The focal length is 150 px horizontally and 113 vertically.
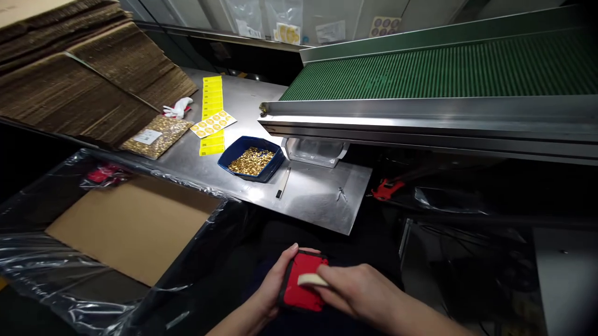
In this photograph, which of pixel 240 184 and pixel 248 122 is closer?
pixel 240 184

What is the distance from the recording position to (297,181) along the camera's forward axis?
1.623 feet

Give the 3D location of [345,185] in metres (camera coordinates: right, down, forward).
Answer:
(0.131, 0.076, 0.476)

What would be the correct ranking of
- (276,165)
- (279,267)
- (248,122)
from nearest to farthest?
(279,267)
(276,165)
(248,122)

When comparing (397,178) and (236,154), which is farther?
(397,178)

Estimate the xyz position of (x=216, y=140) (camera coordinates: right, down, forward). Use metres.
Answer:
(-0.341, -0.141, 0.570)

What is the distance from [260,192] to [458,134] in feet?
1.634

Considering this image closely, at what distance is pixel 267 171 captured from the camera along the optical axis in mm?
445

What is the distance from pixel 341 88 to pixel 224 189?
0.521 m

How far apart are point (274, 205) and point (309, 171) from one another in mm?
184

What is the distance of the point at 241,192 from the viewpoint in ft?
1.603

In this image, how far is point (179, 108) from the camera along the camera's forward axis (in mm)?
620

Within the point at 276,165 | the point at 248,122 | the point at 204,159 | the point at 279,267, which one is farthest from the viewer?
the point at 248,122

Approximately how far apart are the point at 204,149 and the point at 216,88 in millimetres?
445

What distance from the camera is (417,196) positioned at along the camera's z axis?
2.044 ft

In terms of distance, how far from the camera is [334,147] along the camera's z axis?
1.728 ft

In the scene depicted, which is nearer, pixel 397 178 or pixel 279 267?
pixel 279 267

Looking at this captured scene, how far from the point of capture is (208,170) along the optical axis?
520 mm

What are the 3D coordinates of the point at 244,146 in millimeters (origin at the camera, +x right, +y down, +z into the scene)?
(-213, -98, 521)

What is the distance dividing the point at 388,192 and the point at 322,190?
254mm

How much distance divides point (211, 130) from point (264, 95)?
12.81 inches

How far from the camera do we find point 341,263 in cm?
39.9

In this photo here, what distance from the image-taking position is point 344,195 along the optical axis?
1.513ft
